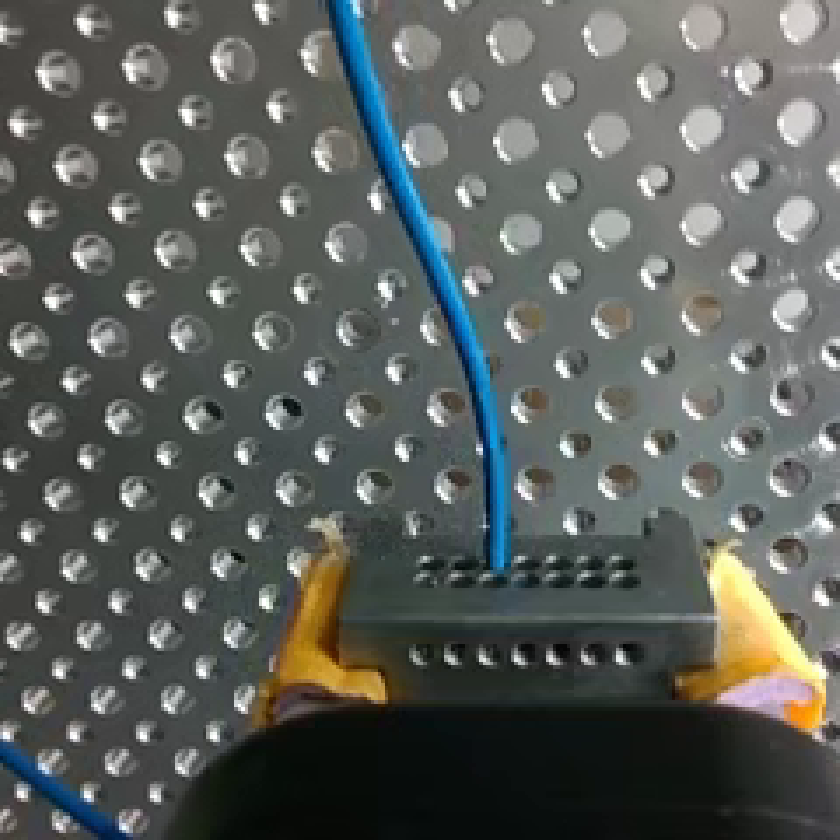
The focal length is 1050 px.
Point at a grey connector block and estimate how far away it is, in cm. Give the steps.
Position in the image: (572, 628)
Endpoints: (340, 615), (711, 606)
Span in pixels = √((711 − 340)² + (615 − 606)²) = 371 px
Physical span ≈ 4.0 cm
Depth = focal length × physical span ÷ span in pixels = 1050 × 4.0 ÷ 371 = 11.3 cm
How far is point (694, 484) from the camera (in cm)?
25.5
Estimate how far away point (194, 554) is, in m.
0.270
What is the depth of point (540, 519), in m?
0.258
